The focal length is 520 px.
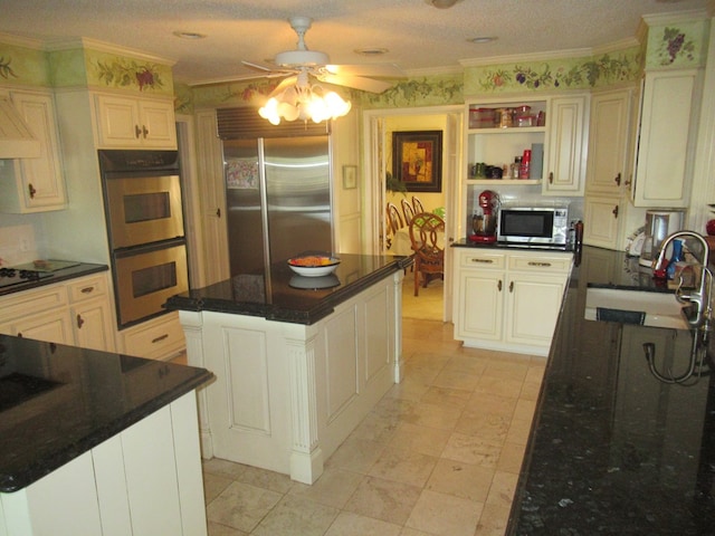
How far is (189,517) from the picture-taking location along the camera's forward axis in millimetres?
1707

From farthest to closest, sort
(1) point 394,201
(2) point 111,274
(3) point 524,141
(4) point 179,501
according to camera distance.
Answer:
(1) point 394,201 > (3) point 524,141 > (2) point 111,274 > (4) point 179,501

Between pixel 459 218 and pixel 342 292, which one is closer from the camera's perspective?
pixel 342 292

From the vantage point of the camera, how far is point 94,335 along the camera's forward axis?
12.0 feet

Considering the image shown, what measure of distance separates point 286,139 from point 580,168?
2604mm

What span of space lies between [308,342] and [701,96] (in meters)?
2.69

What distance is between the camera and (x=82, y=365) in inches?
68.5

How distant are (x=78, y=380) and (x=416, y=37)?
2.94 metres

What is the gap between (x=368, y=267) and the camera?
3281 millimetres

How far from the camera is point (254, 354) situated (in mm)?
2609

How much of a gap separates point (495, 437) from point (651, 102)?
224 centimetres

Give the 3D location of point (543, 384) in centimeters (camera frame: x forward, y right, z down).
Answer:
(158, 56, 35)

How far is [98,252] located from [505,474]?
3051 millimetres

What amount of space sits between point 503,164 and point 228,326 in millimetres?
3102

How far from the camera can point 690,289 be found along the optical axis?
2.34 metres

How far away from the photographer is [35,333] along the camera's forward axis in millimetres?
3260

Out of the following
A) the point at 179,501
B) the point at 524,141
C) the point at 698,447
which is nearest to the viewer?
the point at 698,447

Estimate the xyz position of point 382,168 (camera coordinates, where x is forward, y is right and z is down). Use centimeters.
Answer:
(539, 26, -103)

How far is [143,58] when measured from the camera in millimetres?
3896

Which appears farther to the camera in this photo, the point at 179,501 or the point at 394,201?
the point at 394,201

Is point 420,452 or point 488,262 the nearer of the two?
point 420,452

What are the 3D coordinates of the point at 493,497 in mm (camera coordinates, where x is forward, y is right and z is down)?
(2500, 648, 1097)

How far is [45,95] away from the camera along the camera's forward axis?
356cm
